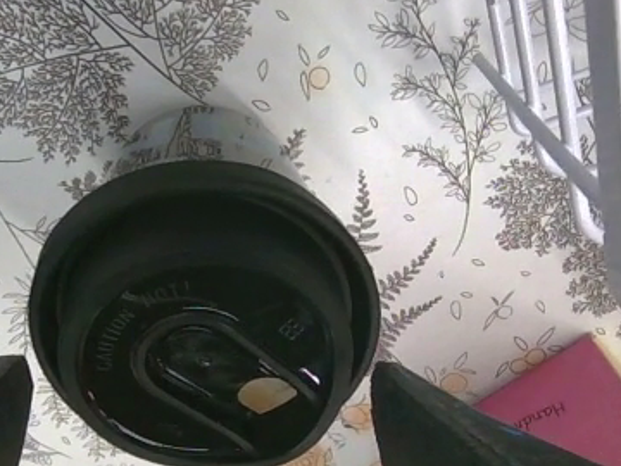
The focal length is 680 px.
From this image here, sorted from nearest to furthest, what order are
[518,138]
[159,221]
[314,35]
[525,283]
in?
1. [159,221]
2. [314,35]
3. [518,138]
4. [525,283]

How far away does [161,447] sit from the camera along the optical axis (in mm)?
166

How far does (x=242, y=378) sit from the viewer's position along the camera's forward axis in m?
0.156

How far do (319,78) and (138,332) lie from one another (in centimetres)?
12.6

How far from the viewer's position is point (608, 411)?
280mm

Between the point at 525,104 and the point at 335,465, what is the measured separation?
0.697ft

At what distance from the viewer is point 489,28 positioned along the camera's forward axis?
0.791ft

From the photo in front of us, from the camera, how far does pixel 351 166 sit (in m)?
0.257

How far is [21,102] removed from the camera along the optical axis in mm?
226

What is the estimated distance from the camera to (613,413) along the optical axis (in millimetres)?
278

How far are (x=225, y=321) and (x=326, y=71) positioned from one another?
4.71 inches

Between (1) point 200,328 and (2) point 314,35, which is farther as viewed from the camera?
(2) point 314,35

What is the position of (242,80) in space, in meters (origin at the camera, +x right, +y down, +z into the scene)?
(-0.024, -0.052, 0.235)

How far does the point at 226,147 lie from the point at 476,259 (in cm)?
11.2

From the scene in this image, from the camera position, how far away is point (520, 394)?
0.310m

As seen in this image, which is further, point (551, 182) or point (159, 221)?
point (551, 182)

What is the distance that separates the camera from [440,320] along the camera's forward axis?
0.975 feet

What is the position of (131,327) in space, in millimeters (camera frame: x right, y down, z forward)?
(-39, 21, 145)

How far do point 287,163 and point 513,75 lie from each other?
0.081 meters

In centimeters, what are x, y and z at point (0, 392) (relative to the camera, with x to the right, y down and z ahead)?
(-5.8, 3.0, 11.8)

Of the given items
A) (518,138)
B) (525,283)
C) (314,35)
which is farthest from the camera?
(525,283)

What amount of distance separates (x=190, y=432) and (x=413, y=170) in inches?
5.44

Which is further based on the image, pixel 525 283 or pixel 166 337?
pixel 525 283
